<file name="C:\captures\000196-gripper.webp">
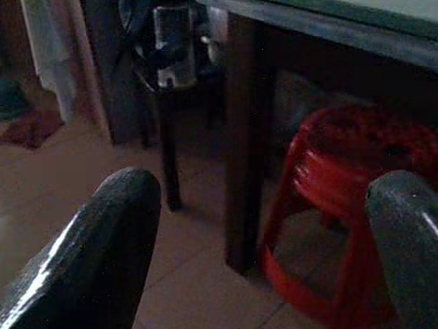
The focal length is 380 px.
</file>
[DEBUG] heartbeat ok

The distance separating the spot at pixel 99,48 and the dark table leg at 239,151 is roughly 26.3 inches.
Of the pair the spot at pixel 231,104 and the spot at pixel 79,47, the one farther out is the spot at pixel 79,47.
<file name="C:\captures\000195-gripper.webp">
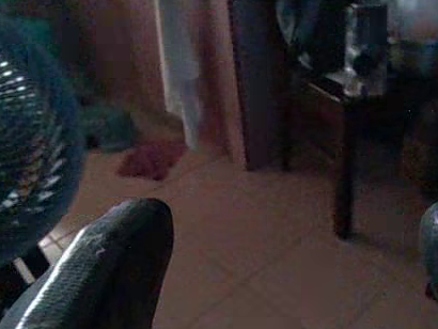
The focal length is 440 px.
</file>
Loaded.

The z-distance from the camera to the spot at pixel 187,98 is 52.2 inches.
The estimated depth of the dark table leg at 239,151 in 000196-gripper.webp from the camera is 29.3 inches.
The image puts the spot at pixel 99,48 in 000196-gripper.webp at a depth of 45.7 inches.
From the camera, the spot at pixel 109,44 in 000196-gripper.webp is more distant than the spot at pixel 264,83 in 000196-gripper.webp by 20.5 inches.
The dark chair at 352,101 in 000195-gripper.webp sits 35.0 inches from the camera.
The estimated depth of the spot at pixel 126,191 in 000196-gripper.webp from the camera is 3.2 inches.
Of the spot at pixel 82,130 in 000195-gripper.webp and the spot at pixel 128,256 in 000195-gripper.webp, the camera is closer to the spot at pixel 128,256 in 000195-gripper.webp.
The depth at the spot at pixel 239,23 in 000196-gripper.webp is 22.6 inches.
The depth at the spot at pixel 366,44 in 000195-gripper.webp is 33.6 inches.
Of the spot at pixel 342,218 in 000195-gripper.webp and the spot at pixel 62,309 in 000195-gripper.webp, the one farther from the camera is the spot at pixel 342,218 in 000195-gripper.webp.
